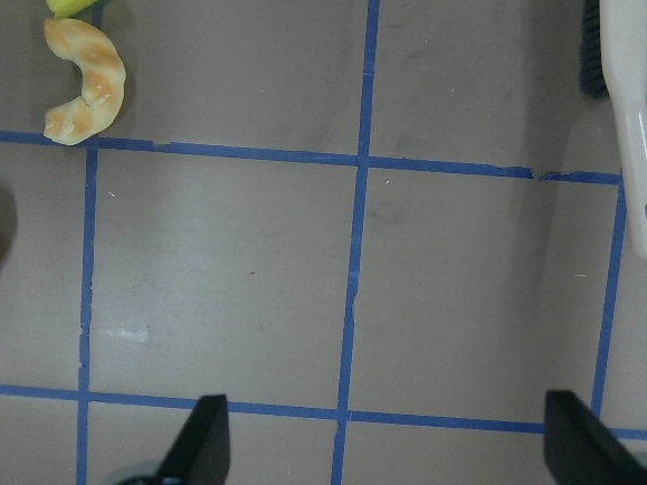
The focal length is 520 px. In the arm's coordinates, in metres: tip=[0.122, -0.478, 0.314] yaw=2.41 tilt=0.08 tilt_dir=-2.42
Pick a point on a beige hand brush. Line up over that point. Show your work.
Beige hand brush: at (628, 84)
Where the gripper would land: (358, 273)
Error right in the image ≈ 0.211 m
Error up in the image ≈ 0.152 m
Image right, in the arm's axes = (cos(yaw), sin(yaw)) = (cos(2.41), sin(2.41)) = (-0.744, 0.668)
Image up, in the arm's axes = (-sin(yaw), cos(yaw)) = (-0.668, -0.744)
Move = error right * image right + error up * image up = 0.211 * (-0.744, 0.668) + 0.152 * (-0.668, -0.744) = (-0.259, 0.028) m
Target = tip + move = (0.122, -0.478) + (-0.259, 0.028) = (-0.137, -0.450) m
Distance to move = sqrt((-0.259)^2 + 0.028^2) = 0.261 m
Lined up before the move (within 0.02 m)? 0.261 >= 0.02, so no
